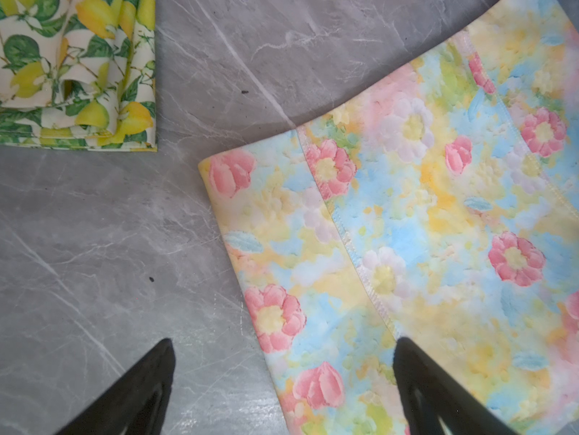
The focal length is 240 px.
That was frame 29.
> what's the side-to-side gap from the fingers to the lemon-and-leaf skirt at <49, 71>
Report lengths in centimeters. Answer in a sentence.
To be in line with the lemon-and-leaf skirt at <49, 71>, the fingertips should slide 15.2 cm to the left.
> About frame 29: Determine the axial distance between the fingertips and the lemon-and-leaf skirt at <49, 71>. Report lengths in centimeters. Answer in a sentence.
The axial distance from the jaws to the lemon-and-leaf skirt at <49, 71> is 12.1 cm.
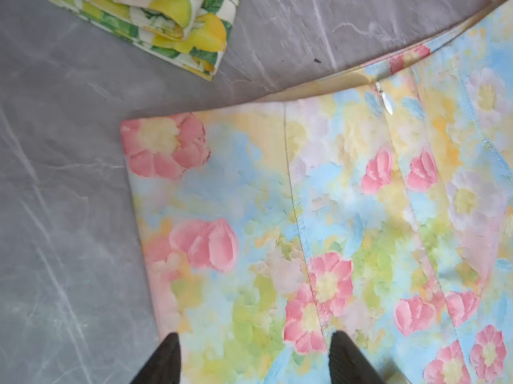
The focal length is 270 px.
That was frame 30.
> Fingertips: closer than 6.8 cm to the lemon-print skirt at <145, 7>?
No
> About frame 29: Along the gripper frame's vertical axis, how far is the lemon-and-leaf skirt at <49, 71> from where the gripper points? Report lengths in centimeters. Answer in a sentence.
In the gripper frame, the vertical correction needed to align with the lemon-and-leaf skirt at <49, 71> is 9.4 cm up.
